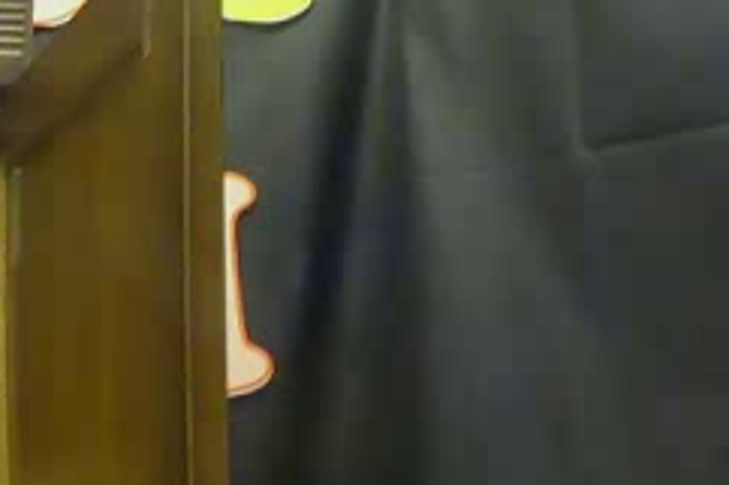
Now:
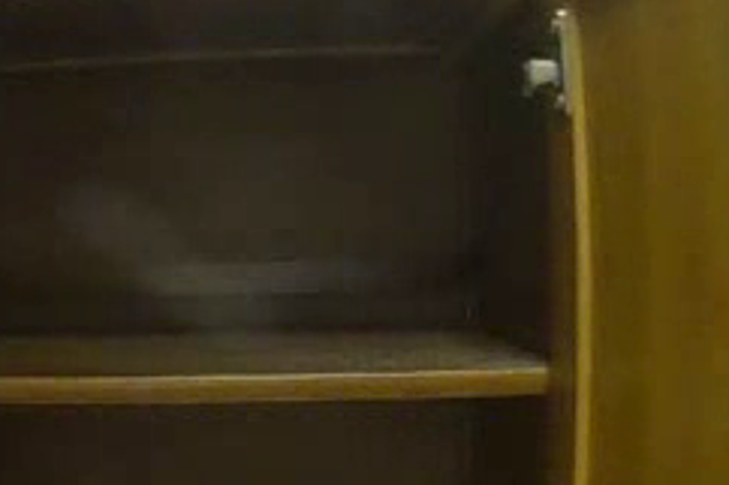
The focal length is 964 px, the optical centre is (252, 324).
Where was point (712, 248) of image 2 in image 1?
[60, 391]
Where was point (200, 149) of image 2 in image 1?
out of view
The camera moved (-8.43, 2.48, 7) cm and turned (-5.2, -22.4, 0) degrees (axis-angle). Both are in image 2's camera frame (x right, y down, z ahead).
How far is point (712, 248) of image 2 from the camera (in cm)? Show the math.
In image 1: (60, 391)
Lens distortion: too large to triangulate
Depth by eye ~ 30.2 cm
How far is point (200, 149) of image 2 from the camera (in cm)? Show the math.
In image 1: out of view, so can't triangulate
Depth by eye ~ 79.8 cm
